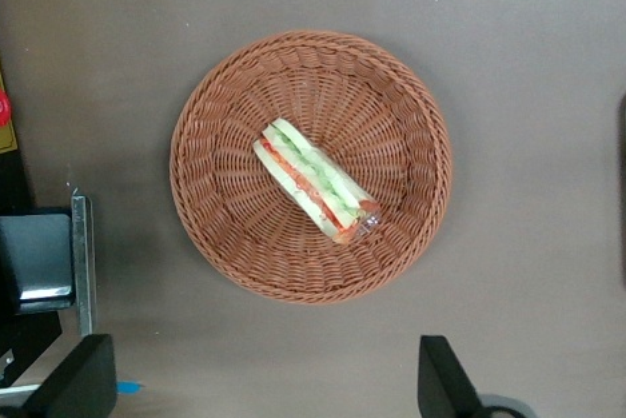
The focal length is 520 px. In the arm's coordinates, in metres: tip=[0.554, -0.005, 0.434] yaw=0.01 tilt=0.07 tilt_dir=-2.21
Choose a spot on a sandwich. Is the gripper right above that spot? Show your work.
Sandwich: at (315, 178)
Where the gripper would land: (310, 150)
Error right in the picture ≈ 0.007 m
Error up in the picture ≈ -0.023 m
Picture right, in the arm's axes = (cos(yaw), sin(yaw)) = (cos(0.01), sin(0.01)) = (1.000, 0.010)
Picture up, in the arm's axes = (-sin(yaw), cos(yaw)) = (-0.010, 1.000)
Move = error right × picture right + error up × picture up = 0.007 × (1.000, 0.010) + (-0.023) × (-0.010, 1.000) = (0.007, -0.023) m
Target = tip + move = (0.554, -0.005) + (0.007, -0.023) = (0.561, -0.028) m
Length of the move = √(0.007² + (-0.023)²) = 0.024 m
Lined up (within 0.02 m)? 0.024 ≥ 0.02, so no
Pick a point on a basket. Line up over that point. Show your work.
Basket: at (228, 118)
Where the gripper would land: (310, 150)
Error right in the picture ≈ -0.091 m
Error up in the picture ≈ 0.027 m
Picture right, in the arm's axes = (cos(yaw), sin(yaw)) = (cos(0.01), sin(0.01)) = (1.000, 0.010)
Picture up, in the arm's axes = (-sin(yaw), cos(yaw)) = (-0.010, 1.000)
Move = error right × picture right + error up × picture up = -0.091 × (1.000, 0.010) + 0.027 × (-0.010, 1.000) = (-0.091, 0.026) m
Target = tip + move = (0.554, -0.005) + (-0.091, 0.026) = (0.463, 0.021) m
Length of the move = √((-0.091)² + 0.026²) = 0.095 m
Lined up already (within 0.02 m)? 0.095 ≥ 0.02, so no
